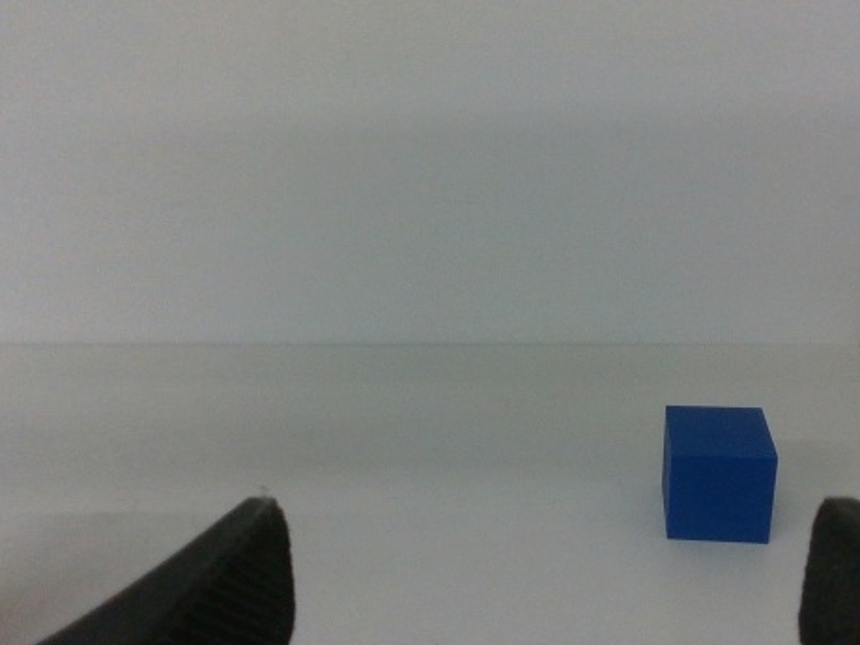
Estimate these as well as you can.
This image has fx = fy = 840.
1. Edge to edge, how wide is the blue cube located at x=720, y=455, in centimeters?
Something like 5.2 centimeters.
